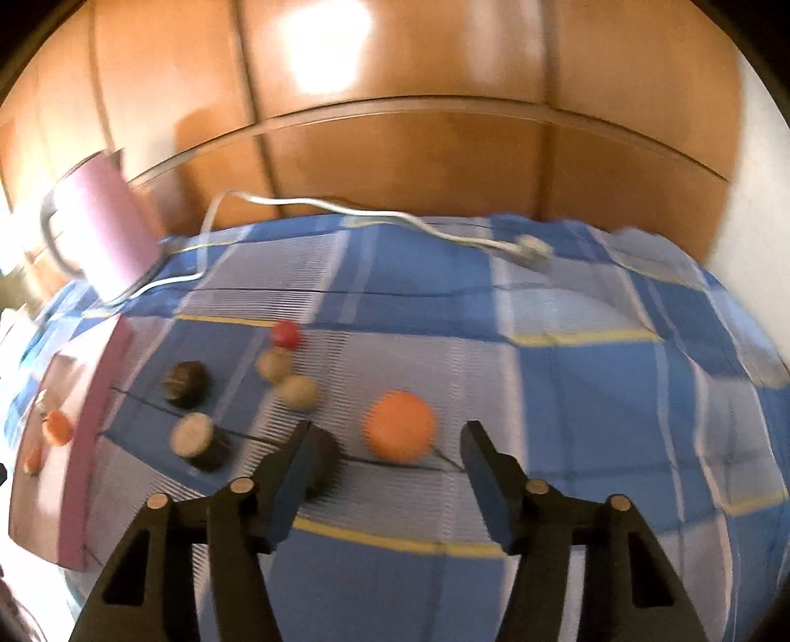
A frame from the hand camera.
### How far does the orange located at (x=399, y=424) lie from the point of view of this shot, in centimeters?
15.4 centimeters

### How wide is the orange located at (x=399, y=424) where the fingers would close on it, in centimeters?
3.8 centimeters

